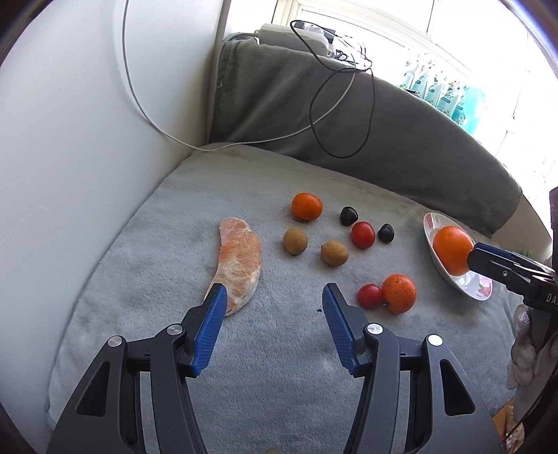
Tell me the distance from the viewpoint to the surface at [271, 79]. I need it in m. 0.282m
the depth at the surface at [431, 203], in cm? 38.5cm
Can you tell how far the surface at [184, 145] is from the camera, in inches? 11.6in
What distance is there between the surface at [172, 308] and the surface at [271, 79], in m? 0.343m
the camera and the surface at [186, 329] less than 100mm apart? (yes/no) yes
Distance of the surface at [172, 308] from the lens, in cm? 14.9cm
